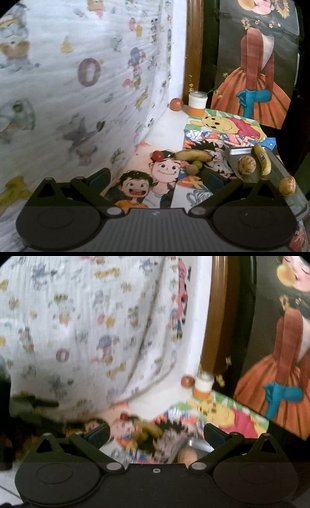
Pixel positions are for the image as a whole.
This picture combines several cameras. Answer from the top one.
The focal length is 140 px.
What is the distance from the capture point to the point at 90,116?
0.558ft

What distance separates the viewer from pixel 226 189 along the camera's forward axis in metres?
0.075

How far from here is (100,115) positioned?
19.0 cm

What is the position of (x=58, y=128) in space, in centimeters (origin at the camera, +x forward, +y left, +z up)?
(12.6, 10.3, 0.6)

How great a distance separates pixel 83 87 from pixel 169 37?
0.427m

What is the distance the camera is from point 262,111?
782 mm

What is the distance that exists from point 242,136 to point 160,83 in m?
0.352

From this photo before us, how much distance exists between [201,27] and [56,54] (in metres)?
0.669

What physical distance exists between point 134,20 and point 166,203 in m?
0.356

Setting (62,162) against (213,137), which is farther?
(213,137)

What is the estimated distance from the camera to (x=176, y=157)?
0.371m

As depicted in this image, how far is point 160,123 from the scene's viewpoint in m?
0.564

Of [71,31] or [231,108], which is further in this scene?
[231,108]

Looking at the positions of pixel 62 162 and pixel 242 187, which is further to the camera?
pixel 62 162

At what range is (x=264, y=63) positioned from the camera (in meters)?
0.629

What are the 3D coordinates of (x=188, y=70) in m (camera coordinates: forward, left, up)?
(0.640, -0.155, 0.307)

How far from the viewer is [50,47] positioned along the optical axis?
0.288 feet

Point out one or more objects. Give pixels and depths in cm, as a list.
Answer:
- brown round fruit (192, 169): 32.6 cm
- patterned white cloth (87, 78): 14.6 cm
- banana (194, 155): 36.8 cm
- orange dress (255, 81): 71.3 cm
- small red fruit (157, 156): 36.7 cm
- orange-red fruit (177, 104): 66.0 cm
